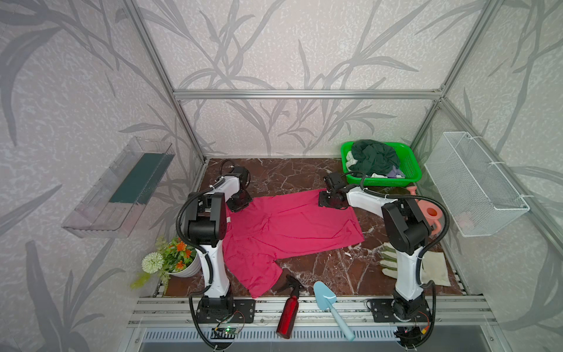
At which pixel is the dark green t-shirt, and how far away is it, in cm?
(373, 156), 106.5 cm
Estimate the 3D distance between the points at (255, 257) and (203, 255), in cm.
32.2
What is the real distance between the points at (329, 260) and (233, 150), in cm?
79.7
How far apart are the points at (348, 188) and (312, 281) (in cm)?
38.1
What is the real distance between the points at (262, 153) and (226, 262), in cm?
63.9
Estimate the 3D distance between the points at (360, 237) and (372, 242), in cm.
5.3
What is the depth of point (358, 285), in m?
0.81
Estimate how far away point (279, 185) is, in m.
1.12
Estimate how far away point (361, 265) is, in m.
0.86
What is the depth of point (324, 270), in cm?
84.4
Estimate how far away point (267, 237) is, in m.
0.93
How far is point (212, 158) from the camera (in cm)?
125.7
